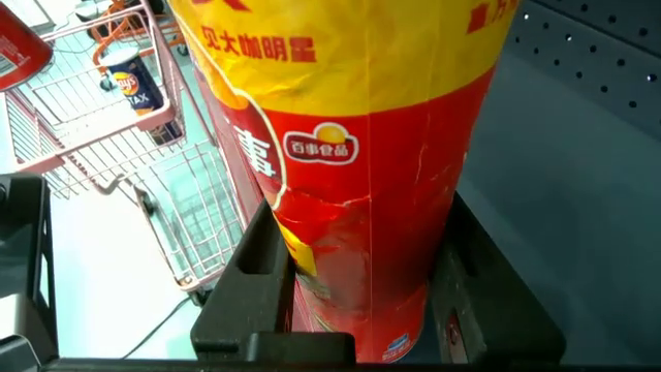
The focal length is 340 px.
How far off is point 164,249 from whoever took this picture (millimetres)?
about 1303 millimetres
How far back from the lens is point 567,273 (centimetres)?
about 20.5 centimetres
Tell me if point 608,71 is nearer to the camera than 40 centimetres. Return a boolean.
true
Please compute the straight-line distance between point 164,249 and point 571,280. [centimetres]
about 136.2 centimetres
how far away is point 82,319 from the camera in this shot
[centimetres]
about 121.9 centimetres
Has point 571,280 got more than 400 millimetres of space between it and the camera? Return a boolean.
false
